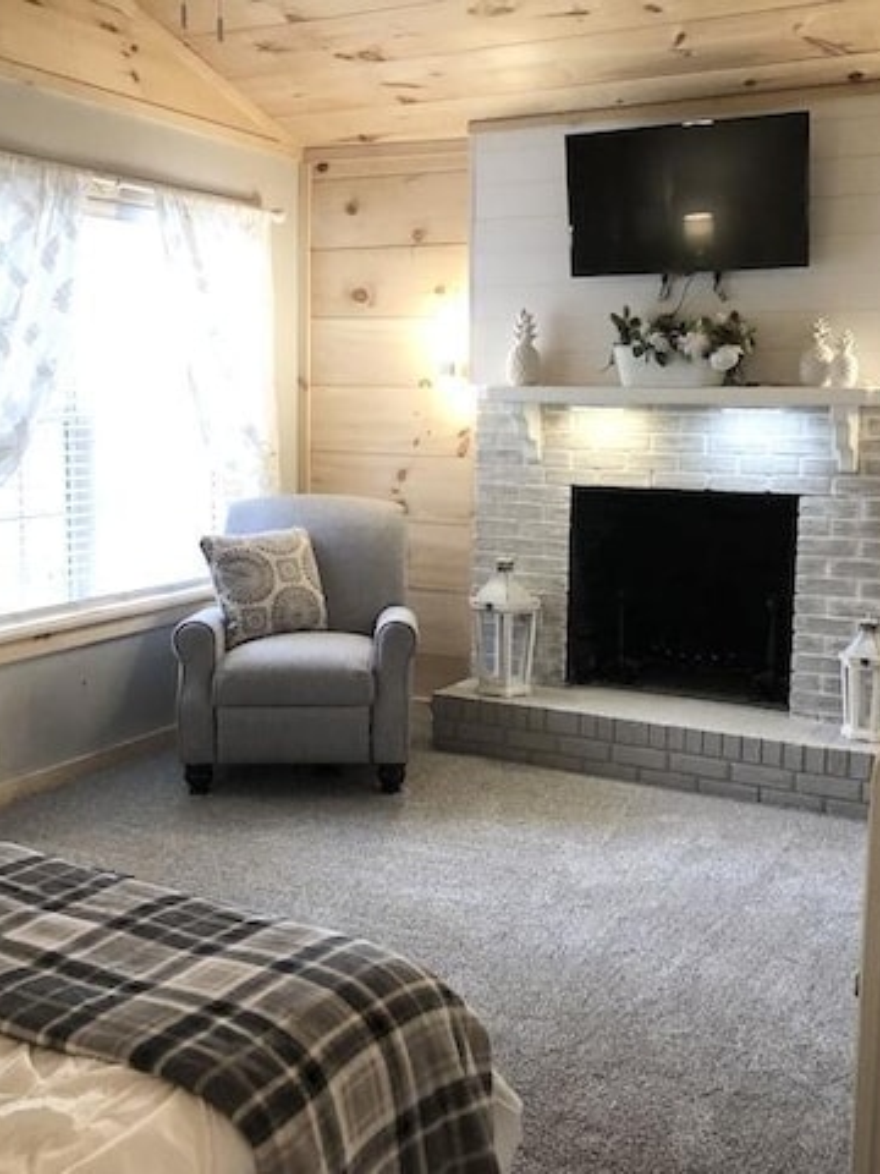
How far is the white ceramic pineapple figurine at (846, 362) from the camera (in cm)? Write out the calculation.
Edge pixels: (846, 330), (843, 388)
Physical span ≈ 19.0 cm
Span in pixels = sqrt((846 - 843)^2 + (388 - 330)^2) = 58 px
Focal length ≈ 1320 px
Distance from the camera = focal length * physical span / span in pixels = 1320 * 19.0 / 58 = 432.4 cm
